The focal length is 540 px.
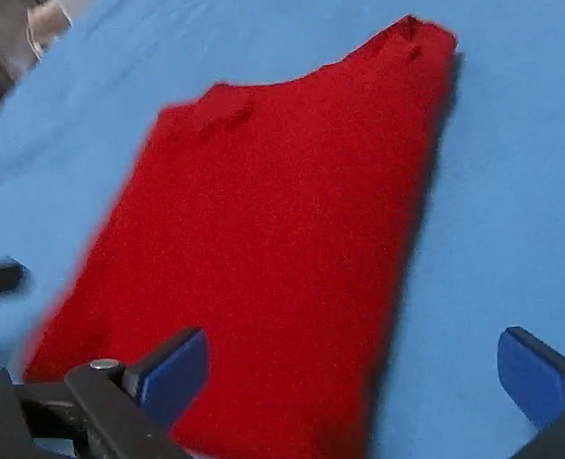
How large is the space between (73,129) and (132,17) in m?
0.244

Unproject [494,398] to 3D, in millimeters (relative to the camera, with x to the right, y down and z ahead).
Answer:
(83, 69, 196)

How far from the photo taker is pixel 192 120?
38.6cm

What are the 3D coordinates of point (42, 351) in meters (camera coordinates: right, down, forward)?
(-0.152, 0.075, 0.308)

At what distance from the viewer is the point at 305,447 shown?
0.208 meters

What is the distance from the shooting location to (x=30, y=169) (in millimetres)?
512

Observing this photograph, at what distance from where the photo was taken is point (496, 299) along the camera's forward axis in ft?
0.731

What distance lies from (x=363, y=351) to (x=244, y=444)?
0.066 m

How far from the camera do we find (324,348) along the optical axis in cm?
23.4

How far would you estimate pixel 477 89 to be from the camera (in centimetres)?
31.7

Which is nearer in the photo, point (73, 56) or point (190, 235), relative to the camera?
point (190, 235)

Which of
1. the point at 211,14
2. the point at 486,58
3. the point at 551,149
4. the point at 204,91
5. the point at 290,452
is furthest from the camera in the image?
the point at 211,14

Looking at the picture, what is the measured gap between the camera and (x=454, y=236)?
25.3 cm

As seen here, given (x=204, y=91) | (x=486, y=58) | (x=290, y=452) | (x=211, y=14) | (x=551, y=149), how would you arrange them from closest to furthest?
(x=290, y=452) < (x=551, y=149) < (x=486, y=58) < (x=204, y=91) < (x=211, y=14)

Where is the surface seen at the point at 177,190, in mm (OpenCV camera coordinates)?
(-68, -25, 346)

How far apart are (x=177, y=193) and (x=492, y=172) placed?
19.3 centimetres

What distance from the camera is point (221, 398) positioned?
0.239 meters

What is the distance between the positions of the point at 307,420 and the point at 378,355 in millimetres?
43

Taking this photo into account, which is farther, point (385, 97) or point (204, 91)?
point (204, 91)

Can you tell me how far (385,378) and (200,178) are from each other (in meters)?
0.182

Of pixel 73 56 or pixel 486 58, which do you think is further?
pixel 73 56

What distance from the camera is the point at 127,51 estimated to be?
0.608m

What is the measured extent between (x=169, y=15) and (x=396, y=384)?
570 millimetres
